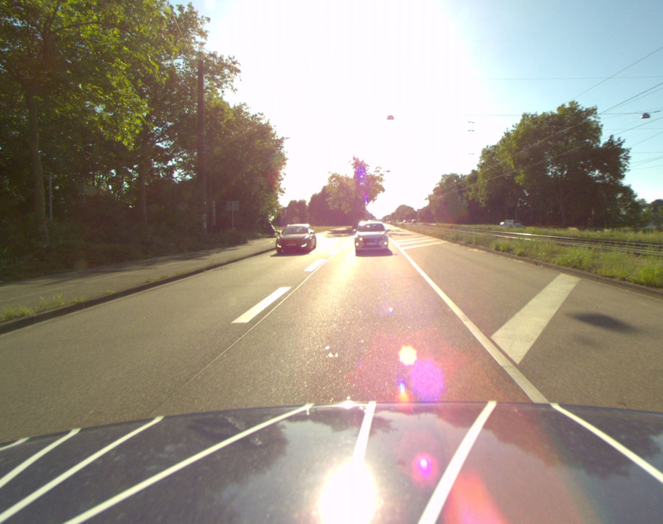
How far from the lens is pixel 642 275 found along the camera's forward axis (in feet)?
19.8

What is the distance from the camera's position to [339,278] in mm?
10413

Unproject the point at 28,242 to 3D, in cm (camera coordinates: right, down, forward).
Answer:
(-919, -66, 1214)

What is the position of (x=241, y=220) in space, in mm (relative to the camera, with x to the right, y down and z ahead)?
(-10038, -4906, 42335)

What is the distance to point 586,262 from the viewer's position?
7.90 meters

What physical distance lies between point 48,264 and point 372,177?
48182 millimetres

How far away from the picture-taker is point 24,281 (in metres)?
10.8

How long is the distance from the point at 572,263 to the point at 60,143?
2255 cm

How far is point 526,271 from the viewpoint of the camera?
355 inches

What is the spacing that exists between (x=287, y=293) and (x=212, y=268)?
581 cm

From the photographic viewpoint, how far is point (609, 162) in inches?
1623

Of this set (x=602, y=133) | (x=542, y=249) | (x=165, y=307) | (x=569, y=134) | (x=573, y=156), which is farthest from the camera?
(x=569, y=134)

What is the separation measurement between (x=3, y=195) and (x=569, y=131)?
59725 mm

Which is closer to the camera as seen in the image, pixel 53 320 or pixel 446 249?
pixel 53 320

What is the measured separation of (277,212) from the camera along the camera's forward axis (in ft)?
175

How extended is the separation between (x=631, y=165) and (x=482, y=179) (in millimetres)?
23157

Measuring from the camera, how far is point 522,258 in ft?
35.9

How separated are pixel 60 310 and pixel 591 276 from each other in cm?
1091

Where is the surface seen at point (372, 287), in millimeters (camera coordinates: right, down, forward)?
(1081, 615, 8927)

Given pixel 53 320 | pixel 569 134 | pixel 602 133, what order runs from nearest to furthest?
pixel 53 320, pixel 602 133, pixel 569 134

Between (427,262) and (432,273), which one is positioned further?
(427,262)

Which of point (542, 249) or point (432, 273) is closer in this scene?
point (432, 273)

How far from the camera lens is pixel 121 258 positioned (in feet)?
48.5
